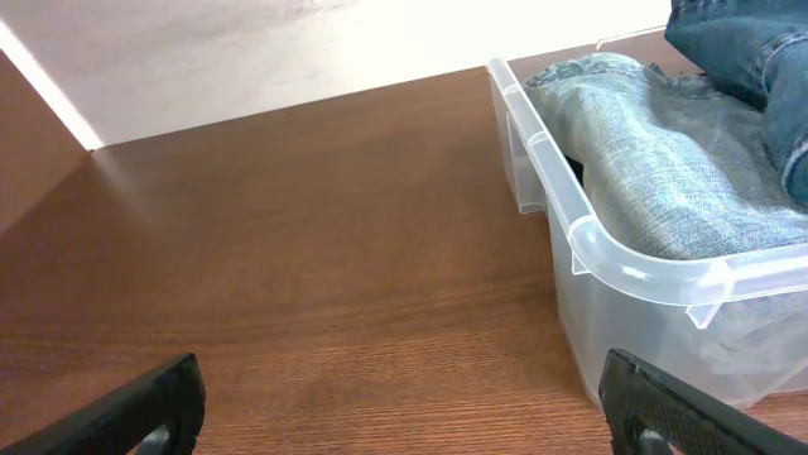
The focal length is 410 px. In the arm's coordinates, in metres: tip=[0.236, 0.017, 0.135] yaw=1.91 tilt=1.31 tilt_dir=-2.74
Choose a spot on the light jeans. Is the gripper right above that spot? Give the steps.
Light jeans: pixel (668, 164)
Spot straight below the gripper: below the picture
Error right in the picture ≈ 0.119 m
Error up in the picture ≈ 0.117 m
Picture right, in the arm's axes = (cos(yaw), sin(yaw)) = (cos(1.91), sin(1.91)) = (-0.333, 0.943)
Picture up, in the arm's axes = (-sin(yaw), cos(yaw)) = (-0.943, -0.333)
Move = error right * picture right + error up * picture up = 0.119 * (-0.333, 0.943) + 0.117 * (-0.943, -0.333) = (-0.150, 0.073) m
Goal = tip + move = (0.236, 0.017) + (-0.150, 0.073) = (0.086, 0.090) m
Distance to move = sqrt((-0.150)^2 + 0.073^2) = 0.167 m
Lined up (within 0.02 m)? 0.167 >= 0.02, so no
